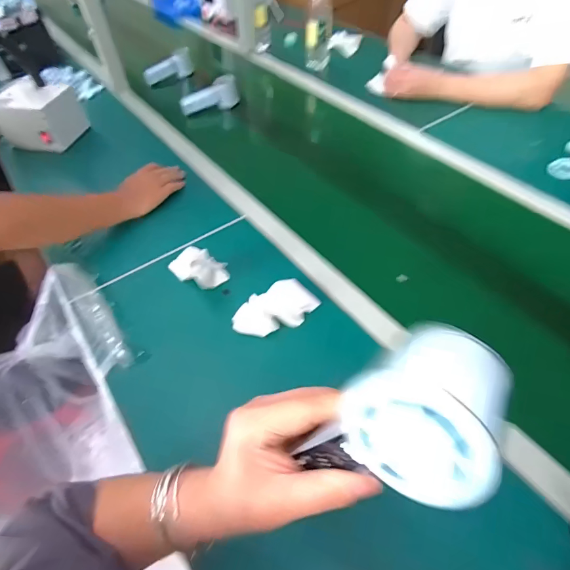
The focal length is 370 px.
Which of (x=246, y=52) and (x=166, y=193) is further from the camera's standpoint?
(x=246, y=52)

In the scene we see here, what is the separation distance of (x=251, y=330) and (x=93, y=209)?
42.8 centimetres

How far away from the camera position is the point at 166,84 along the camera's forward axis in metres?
1.22

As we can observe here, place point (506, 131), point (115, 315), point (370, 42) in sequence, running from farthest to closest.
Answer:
point (370, 42), point (506, 131), point (115, 315)

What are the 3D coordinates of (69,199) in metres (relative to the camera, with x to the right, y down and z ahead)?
(-0.392, -0.150, 0.678)

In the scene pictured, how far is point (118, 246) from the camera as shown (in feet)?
2.33

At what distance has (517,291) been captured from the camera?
23.58 inches

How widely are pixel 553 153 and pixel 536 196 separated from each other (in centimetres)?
19.6

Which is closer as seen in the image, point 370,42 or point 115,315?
point 115,315

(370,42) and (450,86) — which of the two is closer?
(450,86)

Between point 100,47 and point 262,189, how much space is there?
1.860 ft

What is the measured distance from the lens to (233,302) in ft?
1.94

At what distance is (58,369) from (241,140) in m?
0.79

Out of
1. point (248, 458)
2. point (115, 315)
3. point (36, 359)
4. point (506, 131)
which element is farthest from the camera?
point (506, 131)

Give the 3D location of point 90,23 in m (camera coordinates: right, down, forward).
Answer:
(-0.505, -0.663, 0.998)

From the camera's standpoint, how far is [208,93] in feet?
3.32

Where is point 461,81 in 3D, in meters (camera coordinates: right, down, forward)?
(0.440, -0.502, 0.989)

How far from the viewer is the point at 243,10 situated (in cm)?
119.0

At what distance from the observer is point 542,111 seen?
3.115ft

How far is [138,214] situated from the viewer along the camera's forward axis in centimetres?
74.6

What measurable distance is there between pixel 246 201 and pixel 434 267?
0.37 m

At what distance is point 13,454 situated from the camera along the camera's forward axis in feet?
2.22

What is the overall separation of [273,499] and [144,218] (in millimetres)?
660
